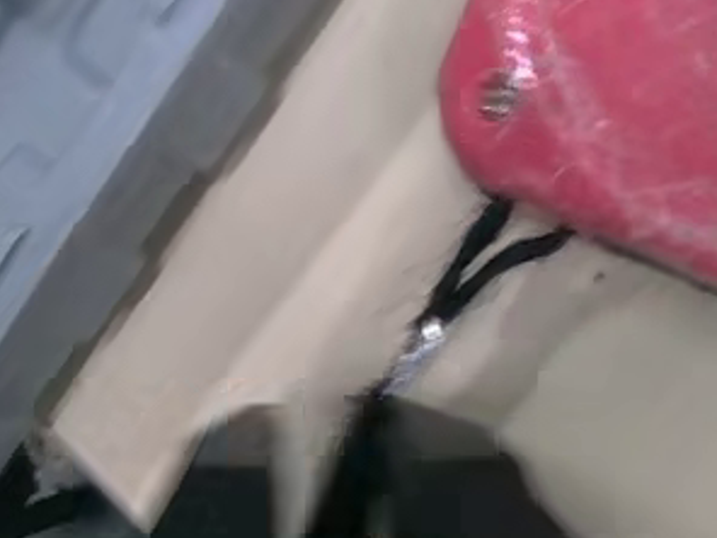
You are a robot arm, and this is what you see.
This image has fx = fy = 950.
**Question:** Find the depth of the spot at (408, 202).
Options: 11cm | 7cm | 5cm | 17cm
**Answer:** 11cm

**Question:** Need depth of the spot at (42, 279) from the camera.
Options: 10cm | 21cm
**Answer:** 10cm

**Question:** Guess how far the spot at (679, 56) is from the lens.
Options: 19cm | 9cm
**Answer:** 9cm

**Question:** Who's closer to the camera, the spot at (415, 6) or the spot at (570, 136)?
Options: the spot at (415, 6) | the spot at (570, 136)
**Answer:** the spot at (570, 136)

**Question:** Kindly provide the distance between the spot at (679, 56) and the spot at (415, 6).
Options: 2cm | 4cm
**Answer:** 4cm

**Question:** depth from camera for the spot at (282, 255)
Options: 39cm | 12cm | 72cm | 22cm
**Answer:** 12cm

**Question:** please estimate depth for the spot at (320, 59)
Options: 12cm | 6cm
**Answer:** 12cm

